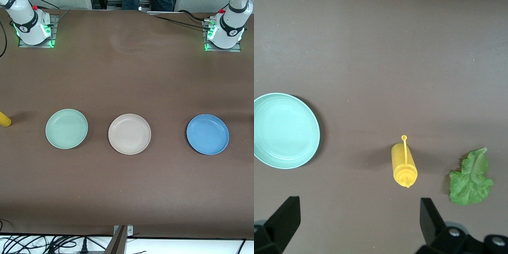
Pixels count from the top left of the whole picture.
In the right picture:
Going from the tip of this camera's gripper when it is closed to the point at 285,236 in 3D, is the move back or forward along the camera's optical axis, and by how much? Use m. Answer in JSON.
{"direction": "back", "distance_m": 0.039}

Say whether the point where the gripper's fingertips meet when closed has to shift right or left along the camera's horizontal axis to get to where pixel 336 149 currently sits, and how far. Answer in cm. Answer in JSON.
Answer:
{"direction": "left", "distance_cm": 10.2}

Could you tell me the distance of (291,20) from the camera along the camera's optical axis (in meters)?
0.468

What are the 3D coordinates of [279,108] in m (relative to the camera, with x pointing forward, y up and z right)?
(0.511, 0.048, -0.259)

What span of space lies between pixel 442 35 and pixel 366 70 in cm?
19.4

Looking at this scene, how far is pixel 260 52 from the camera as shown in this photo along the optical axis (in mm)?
485

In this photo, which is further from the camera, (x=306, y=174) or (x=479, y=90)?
(x=306, y=174)

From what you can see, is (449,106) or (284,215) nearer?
(284,215)

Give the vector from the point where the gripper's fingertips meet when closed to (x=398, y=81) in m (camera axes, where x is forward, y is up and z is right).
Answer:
(0.335, 0.171, 0.057)

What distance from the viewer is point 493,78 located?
49.5 cm

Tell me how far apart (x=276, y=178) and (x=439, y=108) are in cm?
48.2

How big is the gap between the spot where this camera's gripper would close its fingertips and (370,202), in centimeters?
44.2

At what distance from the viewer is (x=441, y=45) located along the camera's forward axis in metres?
0.478

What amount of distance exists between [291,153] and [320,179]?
0.107m

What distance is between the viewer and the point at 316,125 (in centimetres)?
50.6

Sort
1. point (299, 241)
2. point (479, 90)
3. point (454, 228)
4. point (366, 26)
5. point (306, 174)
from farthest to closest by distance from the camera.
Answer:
point (299, 241), point (306, 174), point (479, 90), point (366, 26), point (454, 228)

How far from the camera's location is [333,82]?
500 mm

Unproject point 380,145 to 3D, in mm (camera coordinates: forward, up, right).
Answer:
(537, -48, -2)

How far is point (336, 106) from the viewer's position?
514 millimetres

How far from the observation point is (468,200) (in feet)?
1.852

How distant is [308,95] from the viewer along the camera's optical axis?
50.9 centimetres

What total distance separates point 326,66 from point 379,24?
0.513ft

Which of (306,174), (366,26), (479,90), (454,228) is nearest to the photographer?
(454,228)

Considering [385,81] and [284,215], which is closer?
[284,215]

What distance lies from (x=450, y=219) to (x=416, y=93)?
0.375 metres

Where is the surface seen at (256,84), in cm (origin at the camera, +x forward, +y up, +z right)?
(50.4, 10.7, -31.4)

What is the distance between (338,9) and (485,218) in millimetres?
673
